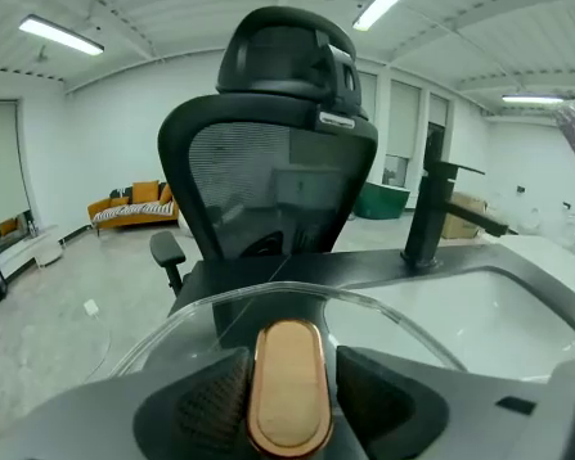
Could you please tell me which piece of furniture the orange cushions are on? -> The sofa
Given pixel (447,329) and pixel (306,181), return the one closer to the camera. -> pixel (447,329)
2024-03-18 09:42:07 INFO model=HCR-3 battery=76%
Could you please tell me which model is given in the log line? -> HCR-3
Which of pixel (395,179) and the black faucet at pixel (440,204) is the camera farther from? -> pixel (395,179)
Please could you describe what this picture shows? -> A wide-angle view from a gripper shows a copper-coloured object between its dark fingers, with a black mesh office chair, a black faucet by a white sink, and a sofa with orange cushions in a bright white room.
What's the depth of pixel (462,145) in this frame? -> approx. 309.9 centimeters
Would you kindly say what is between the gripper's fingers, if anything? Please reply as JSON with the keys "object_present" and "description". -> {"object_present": true, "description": "an upright copper-coloured object with a rounded top"}
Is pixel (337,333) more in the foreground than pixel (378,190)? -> yes
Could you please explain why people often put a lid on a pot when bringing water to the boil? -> A lid keeps heat and steam in, so the water boils faster and uses less energy.
